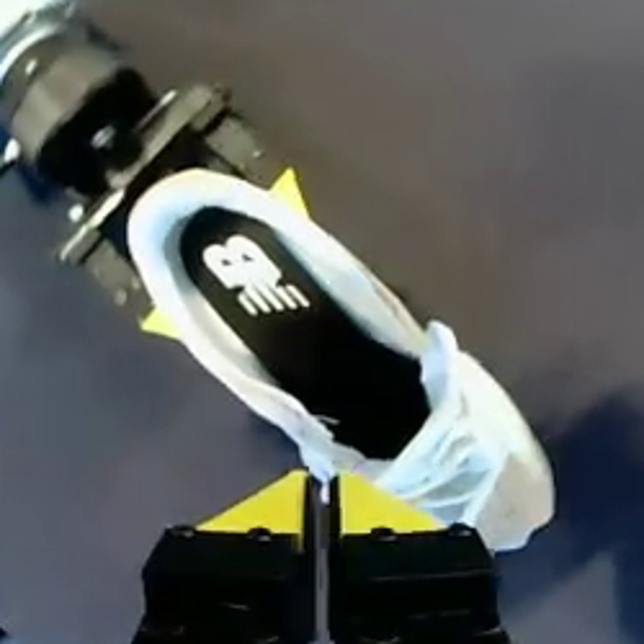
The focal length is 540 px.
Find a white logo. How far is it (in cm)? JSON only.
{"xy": [246, 271], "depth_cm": 29.9}
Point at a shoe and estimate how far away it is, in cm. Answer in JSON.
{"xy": [292, 323], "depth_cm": 30.1}
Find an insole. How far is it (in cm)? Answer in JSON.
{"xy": [349, 377], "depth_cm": 30.5}
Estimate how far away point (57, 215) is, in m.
0.341
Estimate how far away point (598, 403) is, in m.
0.333
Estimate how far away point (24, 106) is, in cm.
21.1
